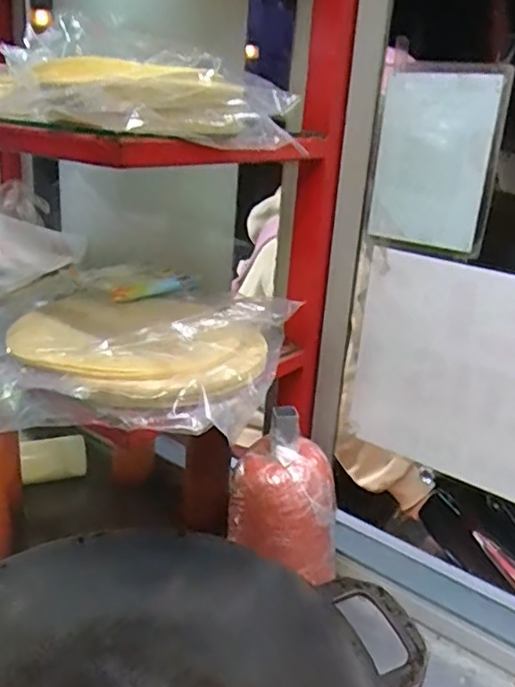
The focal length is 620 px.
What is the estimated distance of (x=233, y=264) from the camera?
142.1 cm

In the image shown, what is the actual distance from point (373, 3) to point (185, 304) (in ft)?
1.14

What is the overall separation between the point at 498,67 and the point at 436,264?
0.17m

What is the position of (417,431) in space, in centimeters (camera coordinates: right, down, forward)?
(16.3, 9.0, 63.1)

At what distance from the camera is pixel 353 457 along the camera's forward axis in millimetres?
1287

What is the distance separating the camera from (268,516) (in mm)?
610

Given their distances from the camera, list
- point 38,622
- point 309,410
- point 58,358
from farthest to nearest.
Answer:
1. point 309,410
2. point 58,358
3. point 38,622

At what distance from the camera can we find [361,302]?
2.132 feet

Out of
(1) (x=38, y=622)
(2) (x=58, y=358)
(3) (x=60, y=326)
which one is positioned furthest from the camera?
(3) (x=60, y=326)

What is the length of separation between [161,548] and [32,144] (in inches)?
13.68

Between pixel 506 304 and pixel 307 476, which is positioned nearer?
pixel 506 304

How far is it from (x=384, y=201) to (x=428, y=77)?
0.12 metres

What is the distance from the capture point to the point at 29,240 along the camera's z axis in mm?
931

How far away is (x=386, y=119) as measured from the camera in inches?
23.12

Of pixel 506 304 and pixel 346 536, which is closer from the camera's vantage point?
pixel 506 304

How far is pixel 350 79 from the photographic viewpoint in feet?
1.93

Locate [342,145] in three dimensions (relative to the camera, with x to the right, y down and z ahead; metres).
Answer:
(0.084, -0.195, 0.610)

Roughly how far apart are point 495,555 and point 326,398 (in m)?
0.61

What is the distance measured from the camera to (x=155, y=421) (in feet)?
1.64

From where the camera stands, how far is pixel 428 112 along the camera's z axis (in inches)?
22.34

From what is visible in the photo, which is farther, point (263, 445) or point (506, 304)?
point (263, 445)

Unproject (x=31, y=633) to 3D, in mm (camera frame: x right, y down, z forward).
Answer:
(-165, 212, 449)

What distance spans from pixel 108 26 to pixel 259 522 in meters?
0.47
